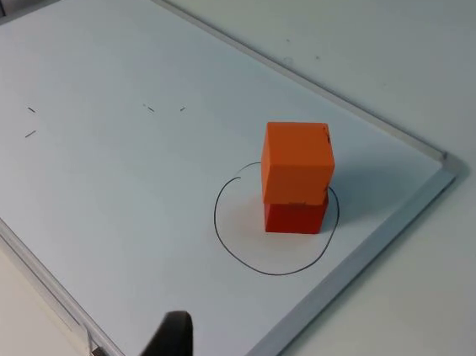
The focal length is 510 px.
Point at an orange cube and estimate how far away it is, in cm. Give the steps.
Position in the image: (296, 160)
Endpoints: (296, 202), (299, 122)
Size in the image = sqrt((299 - 296)^2 + (202 - 122)^2) = 80 px
Real size ≈ 6.7 cm
Distance = focal length * real size / size in the image = 510 * 6.7 / 80 = 42.7 cm
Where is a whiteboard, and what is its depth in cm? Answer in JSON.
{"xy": [102, 119], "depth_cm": 58.2}
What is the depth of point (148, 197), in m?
0.51
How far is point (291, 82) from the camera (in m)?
0.63
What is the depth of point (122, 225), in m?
0.48
